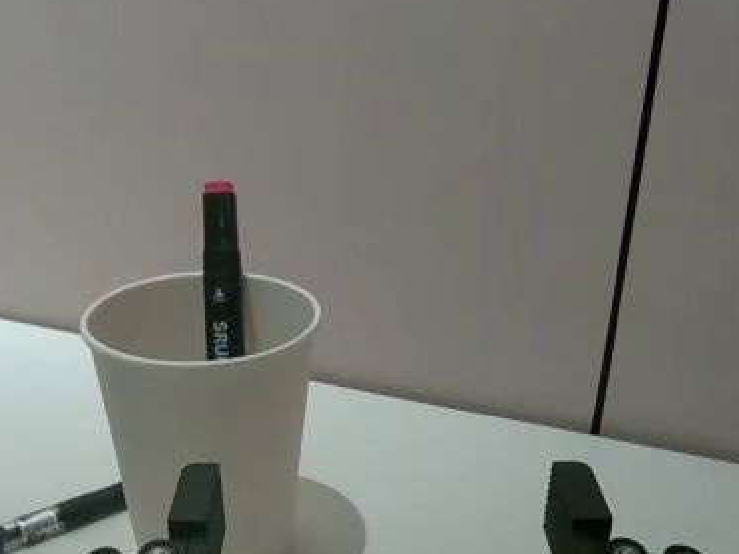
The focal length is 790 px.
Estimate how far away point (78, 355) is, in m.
0.507
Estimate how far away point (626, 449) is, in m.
0.416
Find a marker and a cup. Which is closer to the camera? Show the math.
Marker: pixel (224, 272), depth: about 31.4 cm
Cup: pixel (180, 407), depth: about 26.1 cm
Comparison: 26.1 < 31.4
Closer to the camera: cup
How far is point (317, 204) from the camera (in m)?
0.443
